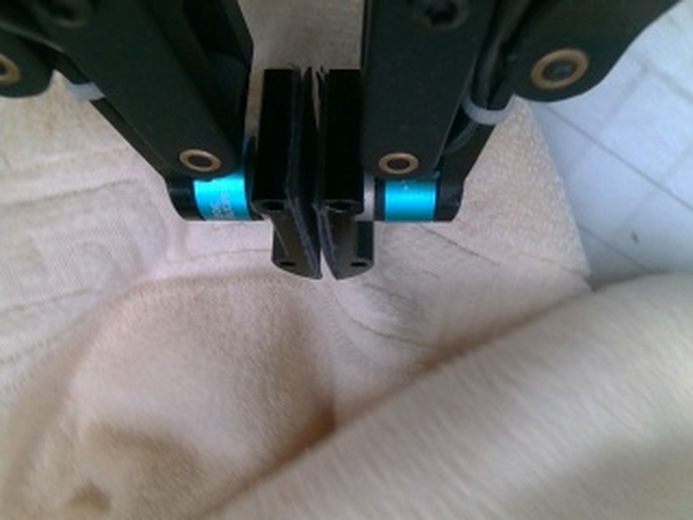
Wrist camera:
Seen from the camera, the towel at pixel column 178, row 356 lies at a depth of 13 centimeters.
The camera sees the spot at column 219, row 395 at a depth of 13 centimeters.
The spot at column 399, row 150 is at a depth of 7 centimeters.
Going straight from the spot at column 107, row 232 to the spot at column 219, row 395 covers 5 centimeters.
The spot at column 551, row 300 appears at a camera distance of 12 centimeters.
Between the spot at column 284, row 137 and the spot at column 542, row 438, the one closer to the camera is the spot at column 284, row 137.
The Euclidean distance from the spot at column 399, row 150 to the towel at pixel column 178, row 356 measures 9 centimeters.
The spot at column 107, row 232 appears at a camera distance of 11 centimeters.
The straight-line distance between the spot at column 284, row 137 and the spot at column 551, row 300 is 8 centimeters.
